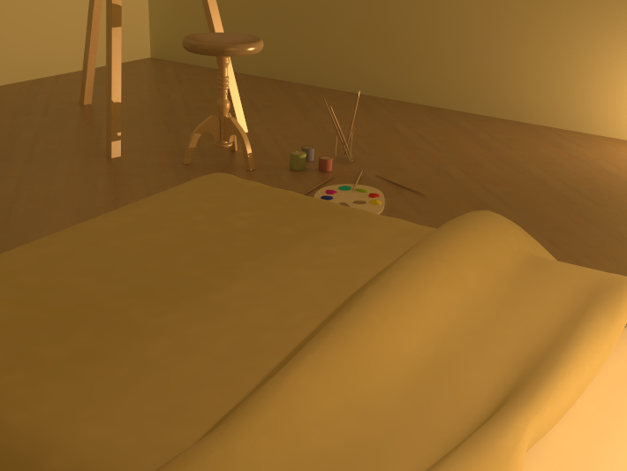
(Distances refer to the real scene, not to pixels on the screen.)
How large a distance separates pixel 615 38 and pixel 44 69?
3.45m

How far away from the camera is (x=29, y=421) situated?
3.53 feet

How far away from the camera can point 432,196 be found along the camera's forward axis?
3.29 meters

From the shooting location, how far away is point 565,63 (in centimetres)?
430

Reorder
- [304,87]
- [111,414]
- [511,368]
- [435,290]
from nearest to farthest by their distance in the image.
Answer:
[111,414]
[511,368]
[435,290]
[304,87]

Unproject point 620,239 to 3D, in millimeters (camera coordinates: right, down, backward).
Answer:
(1138, 17, -2932)

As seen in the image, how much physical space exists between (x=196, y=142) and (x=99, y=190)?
54 cm

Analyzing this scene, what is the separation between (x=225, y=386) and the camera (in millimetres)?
1175

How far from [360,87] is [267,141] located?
1293 mm

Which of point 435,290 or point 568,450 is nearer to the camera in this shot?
point 568,450

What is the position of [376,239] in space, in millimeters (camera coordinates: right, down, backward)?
(139, 8, -1734)

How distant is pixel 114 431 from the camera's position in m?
1.06

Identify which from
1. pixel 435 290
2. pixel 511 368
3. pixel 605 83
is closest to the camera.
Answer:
pixel 511 368

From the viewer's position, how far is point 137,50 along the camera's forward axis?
577 cm

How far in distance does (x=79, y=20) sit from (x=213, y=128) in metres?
2.26

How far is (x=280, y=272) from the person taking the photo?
1.56 meters

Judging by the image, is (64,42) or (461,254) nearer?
(461,254)

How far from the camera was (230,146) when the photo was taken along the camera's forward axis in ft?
11.7

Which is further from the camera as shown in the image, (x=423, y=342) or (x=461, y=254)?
(x=461, y=254)

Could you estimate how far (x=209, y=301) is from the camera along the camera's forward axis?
4.68 feet

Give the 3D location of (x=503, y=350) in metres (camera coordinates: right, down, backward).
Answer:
(0.32, 0.19, -1.32)

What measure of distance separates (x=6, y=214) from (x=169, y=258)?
5.14 ft

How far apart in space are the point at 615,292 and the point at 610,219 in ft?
5.81
